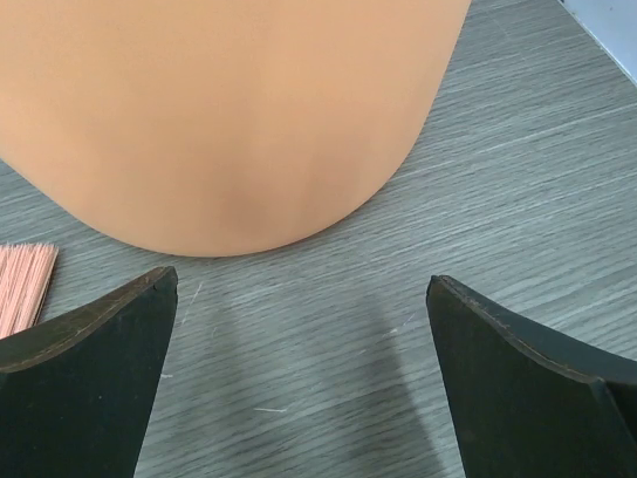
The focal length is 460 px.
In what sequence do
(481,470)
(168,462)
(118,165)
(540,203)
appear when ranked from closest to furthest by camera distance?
(481,470), (118,165), (168,462), (540,203)

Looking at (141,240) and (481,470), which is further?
(141,240)

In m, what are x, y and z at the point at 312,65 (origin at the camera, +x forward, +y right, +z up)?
(0.113, -0.002, 0.043)

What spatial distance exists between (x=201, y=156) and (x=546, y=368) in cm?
10.2

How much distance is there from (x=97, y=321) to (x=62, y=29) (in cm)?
6.2

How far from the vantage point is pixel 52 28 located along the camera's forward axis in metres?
0.092

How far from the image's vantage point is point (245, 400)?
0.186 m

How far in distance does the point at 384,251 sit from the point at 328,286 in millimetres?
32

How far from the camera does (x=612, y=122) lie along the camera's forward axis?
250 mm

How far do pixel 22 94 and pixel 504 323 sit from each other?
0.126 m

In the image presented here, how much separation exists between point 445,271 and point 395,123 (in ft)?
0.254

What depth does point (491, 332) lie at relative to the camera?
100mm

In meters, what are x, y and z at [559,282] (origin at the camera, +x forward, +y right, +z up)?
(0.207, 0.108, -0.020)

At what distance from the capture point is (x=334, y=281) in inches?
8.23

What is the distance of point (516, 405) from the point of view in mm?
89

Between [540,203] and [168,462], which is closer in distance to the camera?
[168,462]

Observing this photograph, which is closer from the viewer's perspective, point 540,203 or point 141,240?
point 141,240

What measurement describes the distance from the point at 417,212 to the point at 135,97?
150mm

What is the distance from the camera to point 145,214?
0.541 feet

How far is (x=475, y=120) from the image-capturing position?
25.2 cm

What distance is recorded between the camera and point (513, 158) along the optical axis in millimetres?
240

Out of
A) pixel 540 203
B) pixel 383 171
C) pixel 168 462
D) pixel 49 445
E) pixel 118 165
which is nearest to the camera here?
pixel 49 445

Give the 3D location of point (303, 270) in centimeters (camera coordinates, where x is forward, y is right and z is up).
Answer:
(21.2, -0.7, -1.4)
